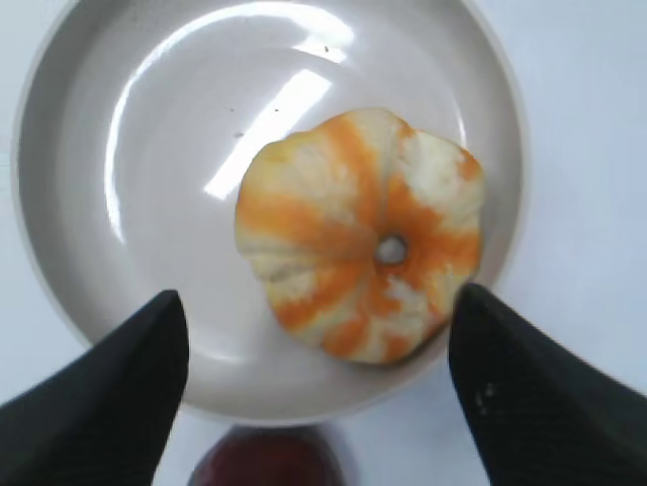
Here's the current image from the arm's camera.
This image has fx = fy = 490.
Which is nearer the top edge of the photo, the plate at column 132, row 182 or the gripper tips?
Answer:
the plate at column 132, row 182
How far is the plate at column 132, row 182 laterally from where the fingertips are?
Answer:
left: 8.2 centimetres
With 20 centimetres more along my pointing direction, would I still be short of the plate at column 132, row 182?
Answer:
no
